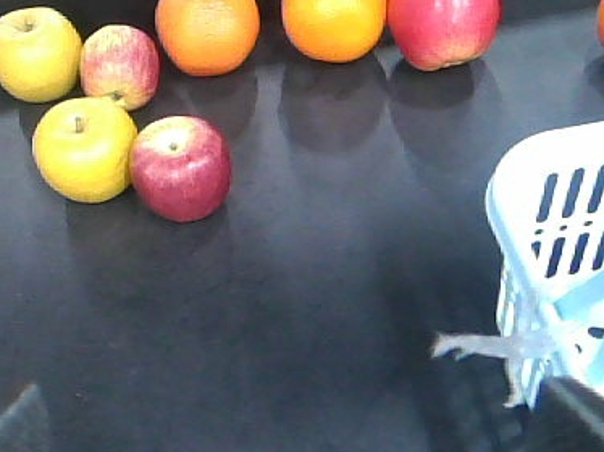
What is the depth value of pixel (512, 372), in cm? 51.3 centimeters from the camera.
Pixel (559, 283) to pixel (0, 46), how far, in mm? The distance is about 485 millimeters.
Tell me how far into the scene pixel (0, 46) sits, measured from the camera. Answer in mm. Its depth is about 674 millimeters.
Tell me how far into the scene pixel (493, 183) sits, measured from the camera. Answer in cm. Depth: 44.4 centimeters.
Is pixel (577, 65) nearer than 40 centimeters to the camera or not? No.
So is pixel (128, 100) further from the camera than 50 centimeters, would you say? Yes.
